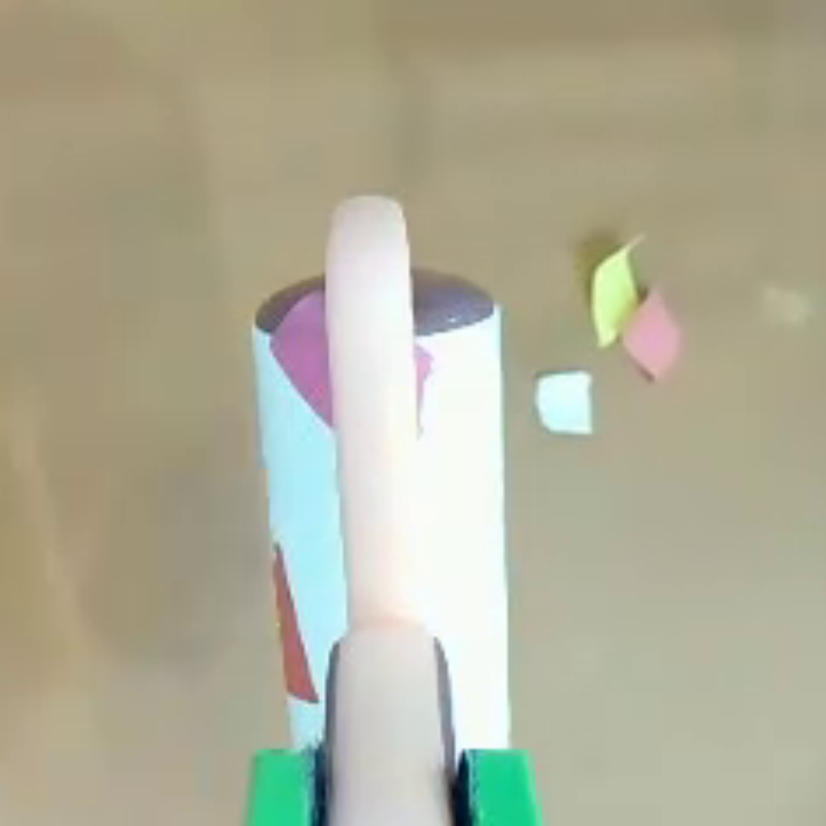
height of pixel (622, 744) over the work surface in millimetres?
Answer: 0
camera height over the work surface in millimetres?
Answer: 243
